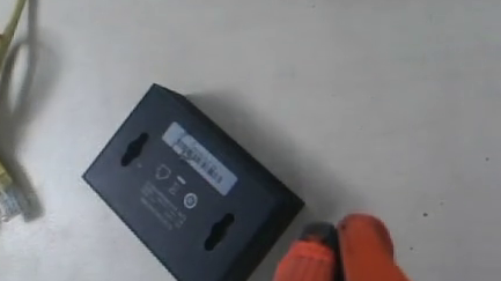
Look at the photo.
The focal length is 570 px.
Q: What is the true length of the box, not its size in pixels? Round it.
A: Approx. 0.09 m.
Q: How wide is the box, so I know how far to open the claw? Round it.
A: Approx. 0.06 m.
